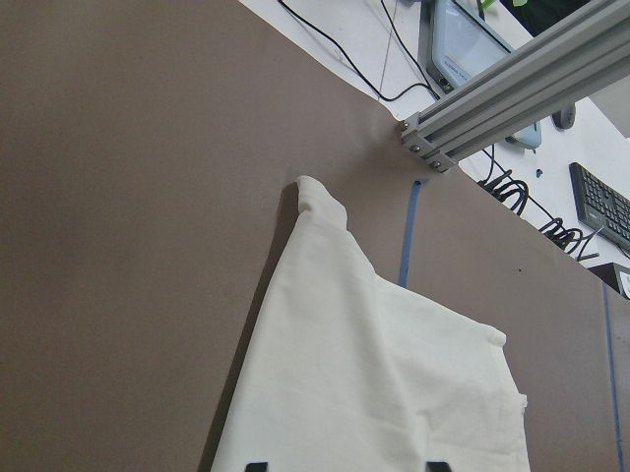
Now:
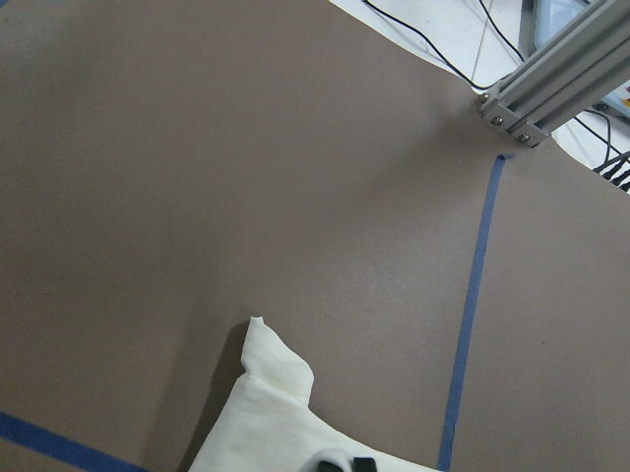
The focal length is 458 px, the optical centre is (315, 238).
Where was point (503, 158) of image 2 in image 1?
[419, 183]
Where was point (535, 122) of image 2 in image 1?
[446, 152]
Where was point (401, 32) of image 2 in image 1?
[317, 40]
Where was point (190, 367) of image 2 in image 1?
[158, 422]
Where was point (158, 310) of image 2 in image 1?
[121, 368]
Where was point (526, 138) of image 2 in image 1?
[437, 164]
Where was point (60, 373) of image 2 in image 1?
[23, 452]
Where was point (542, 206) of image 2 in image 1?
[449, 225]
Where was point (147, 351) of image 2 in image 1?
[113, 413]
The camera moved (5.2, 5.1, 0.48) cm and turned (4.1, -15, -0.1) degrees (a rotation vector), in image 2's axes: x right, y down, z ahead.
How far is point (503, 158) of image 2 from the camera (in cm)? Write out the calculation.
Same point in image 1: (419, 183)
Lens distortion: small
Without the rotation = (419, 183) rotated by (-4.1, 15, 0.1) degrees = (555, 213)
Shift in y = 213 − 158 = 55 px
Pixels from centre = 213 − 238 = -25 px
Depth = (focal length × move down − pixels from centre × move ahead) / shift = (458 × 5.1 − (-25) × 0.48) / 55 = (2335.8 − (-12)) / 55 = 2347.8 / 55 = 42.7 cm
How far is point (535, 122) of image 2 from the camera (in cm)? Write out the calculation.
Same point in image 1: (446, 152)
Lens distortion: small
Without the rotation = (446, 152) rotated by (-4.1, 15, 0.1) degrees = (587, 178)
Shift in y = 178 − 122 = 56 px
Pixels from centre = 178 − 238 = -60 px
Depth = (focal length × move down − pixels from centre × move ahead) / shift = (458 × 5.1 − (-60) × 0.48) / 56 = (2335.8 − (-28.8)) / 56 = 2364.6 / 56 = 42.2 cm
